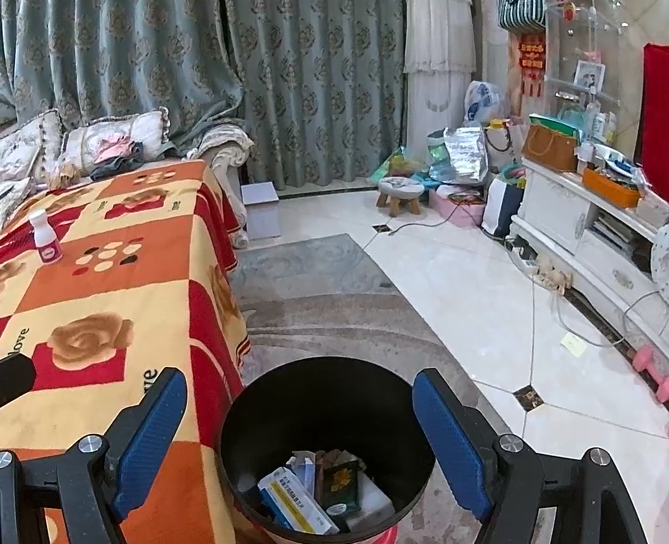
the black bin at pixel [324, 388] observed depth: 0.38 metres
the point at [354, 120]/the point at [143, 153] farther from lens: the point at [354, 120]
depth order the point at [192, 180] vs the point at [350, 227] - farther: the point at [350, 227]
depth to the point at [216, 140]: 1.31 metres
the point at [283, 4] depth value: 1.63 metres
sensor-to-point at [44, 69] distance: 1.24 metres
